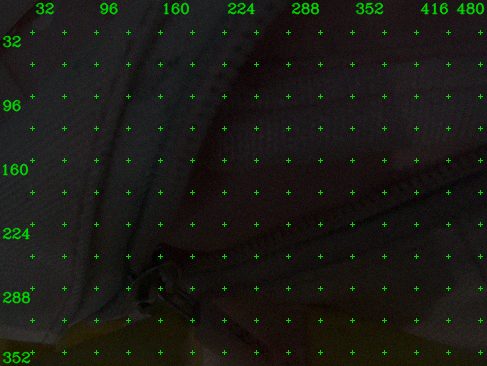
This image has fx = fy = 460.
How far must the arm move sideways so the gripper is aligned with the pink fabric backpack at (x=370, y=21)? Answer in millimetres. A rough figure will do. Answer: right 18
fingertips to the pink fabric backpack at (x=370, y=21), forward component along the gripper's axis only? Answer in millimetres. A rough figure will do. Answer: 8
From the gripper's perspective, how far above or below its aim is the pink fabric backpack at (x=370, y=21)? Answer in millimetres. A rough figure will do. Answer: up 59
